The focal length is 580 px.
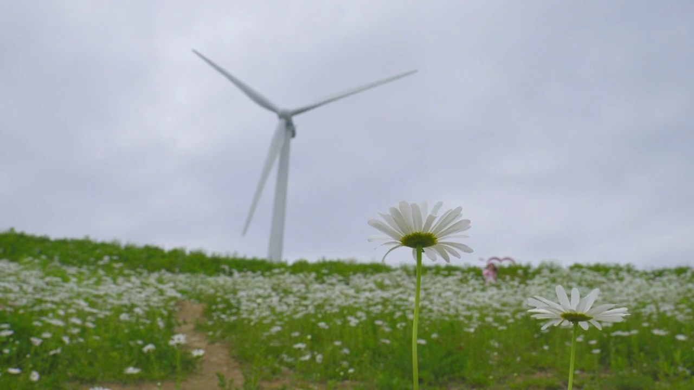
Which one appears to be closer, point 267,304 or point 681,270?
point 267,304

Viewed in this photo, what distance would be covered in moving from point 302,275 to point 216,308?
3143mm

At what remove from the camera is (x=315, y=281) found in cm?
1261

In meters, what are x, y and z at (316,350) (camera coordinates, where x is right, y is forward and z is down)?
(-0.36, 6.73, 1.81)

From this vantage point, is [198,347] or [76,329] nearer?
[76,329]

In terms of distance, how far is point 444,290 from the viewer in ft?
35.9

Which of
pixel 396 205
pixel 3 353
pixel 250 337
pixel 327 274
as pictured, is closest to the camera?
pixel 396 205

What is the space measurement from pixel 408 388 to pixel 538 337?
2.93 metres

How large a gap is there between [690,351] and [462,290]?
4.94m

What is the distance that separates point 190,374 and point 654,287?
8.53 meters

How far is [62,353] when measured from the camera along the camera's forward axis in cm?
607

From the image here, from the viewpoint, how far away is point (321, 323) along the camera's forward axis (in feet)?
22.3

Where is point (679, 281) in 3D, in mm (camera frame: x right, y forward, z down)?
(7147, 12391, 1858)

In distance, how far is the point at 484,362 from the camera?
6387mm

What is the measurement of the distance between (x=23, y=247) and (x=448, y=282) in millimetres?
10740

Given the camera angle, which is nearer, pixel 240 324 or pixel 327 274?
pixel 240 324

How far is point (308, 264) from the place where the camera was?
1477 cm

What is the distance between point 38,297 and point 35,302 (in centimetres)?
27

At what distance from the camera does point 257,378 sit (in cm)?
543

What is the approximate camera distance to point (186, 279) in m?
12.2

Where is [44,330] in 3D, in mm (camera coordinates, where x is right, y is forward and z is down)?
(-3401, 6488, 1528)

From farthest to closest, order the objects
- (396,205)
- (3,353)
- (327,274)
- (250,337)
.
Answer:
(327,274)
(250,337)
(3,353)
(396,205)

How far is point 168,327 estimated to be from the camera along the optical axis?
8070mm
